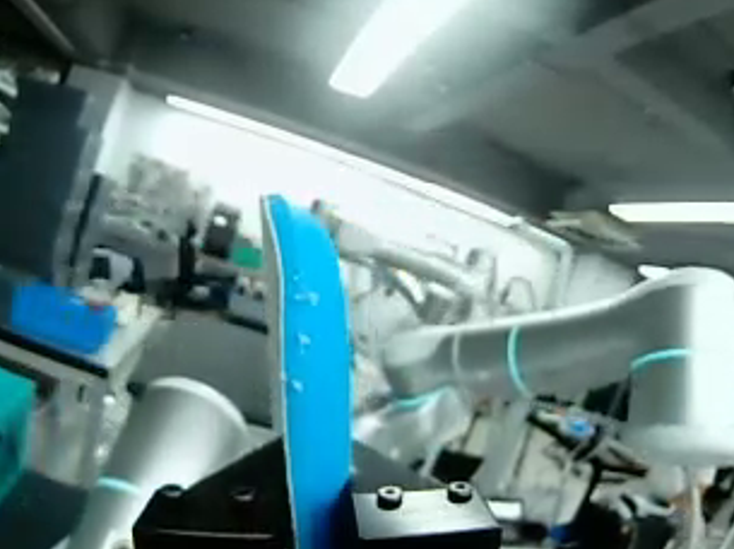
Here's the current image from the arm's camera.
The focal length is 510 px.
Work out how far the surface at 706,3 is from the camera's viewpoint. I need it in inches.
61.4 in

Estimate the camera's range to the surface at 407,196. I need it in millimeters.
4789 mm

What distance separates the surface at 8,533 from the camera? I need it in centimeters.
46.9 cm

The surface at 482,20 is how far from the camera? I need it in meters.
2.725 m

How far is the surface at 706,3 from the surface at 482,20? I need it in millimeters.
1438 mm

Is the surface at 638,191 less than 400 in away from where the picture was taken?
Yes

